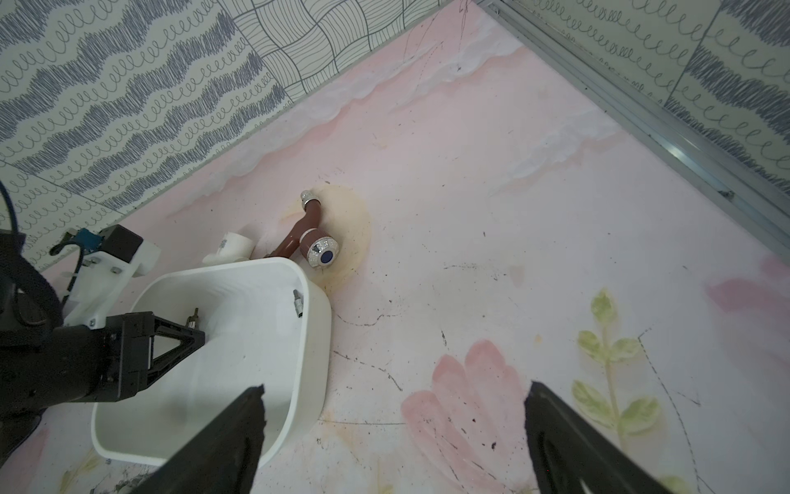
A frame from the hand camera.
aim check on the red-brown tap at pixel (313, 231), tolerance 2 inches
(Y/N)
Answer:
N
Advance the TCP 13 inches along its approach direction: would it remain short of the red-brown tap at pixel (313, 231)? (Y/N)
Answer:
N
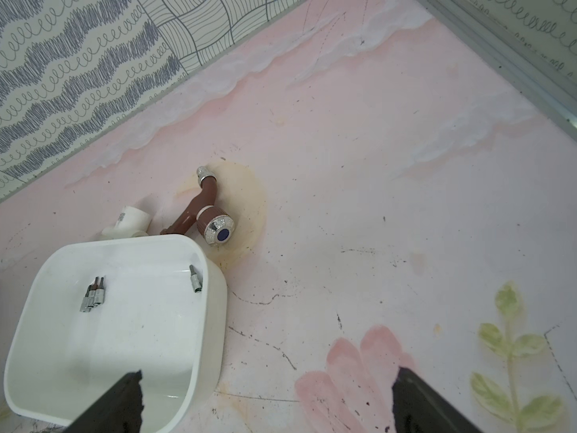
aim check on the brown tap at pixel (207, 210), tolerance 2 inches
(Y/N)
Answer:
N
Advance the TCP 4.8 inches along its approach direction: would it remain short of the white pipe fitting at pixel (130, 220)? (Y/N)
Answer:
Y
